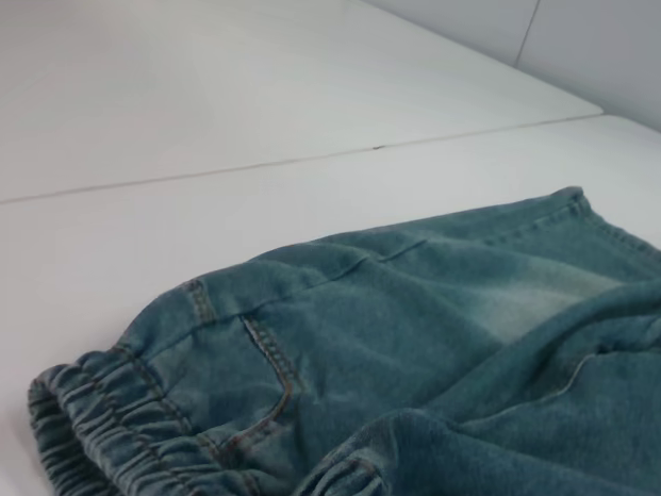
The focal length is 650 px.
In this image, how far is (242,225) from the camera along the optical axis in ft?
1.512

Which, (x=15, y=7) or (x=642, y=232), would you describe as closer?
(x=642, y=232)

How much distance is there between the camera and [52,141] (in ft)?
1.669

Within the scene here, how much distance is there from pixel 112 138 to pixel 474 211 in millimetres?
307

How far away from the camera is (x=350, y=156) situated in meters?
0.610

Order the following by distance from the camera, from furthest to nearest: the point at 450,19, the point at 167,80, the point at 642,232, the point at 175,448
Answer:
the point at 450,19 > the point at 167,80 > the point at 642,232 > the point at 175,448

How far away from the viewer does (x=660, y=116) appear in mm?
928

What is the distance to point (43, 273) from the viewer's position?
1.210ft

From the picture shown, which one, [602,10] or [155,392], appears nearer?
[155,392]

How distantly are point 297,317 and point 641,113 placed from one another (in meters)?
0.784

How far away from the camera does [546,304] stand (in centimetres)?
44.8

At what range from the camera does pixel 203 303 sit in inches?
13.05

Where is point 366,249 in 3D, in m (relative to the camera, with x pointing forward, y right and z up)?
(0.438, 0.024, -0.001)

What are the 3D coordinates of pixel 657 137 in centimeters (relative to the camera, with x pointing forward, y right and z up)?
(88.6, 43.8, 14.8)

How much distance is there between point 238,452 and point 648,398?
206mm

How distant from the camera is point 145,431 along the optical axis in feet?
0.841

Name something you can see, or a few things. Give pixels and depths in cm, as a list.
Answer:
- waist [116,417]: 25.8 cm

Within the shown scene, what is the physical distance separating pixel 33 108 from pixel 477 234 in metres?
0.387
